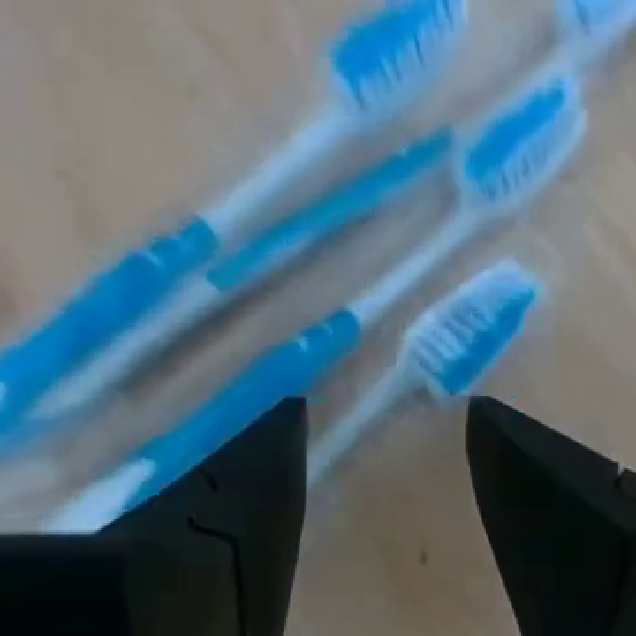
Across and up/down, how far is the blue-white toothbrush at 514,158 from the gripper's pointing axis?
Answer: Right: 0.031 metres / up: 0.045 metres.
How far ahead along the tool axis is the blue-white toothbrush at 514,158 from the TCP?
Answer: Roughly 0.038 metres.
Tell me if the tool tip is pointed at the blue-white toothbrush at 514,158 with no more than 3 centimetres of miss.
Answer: No.
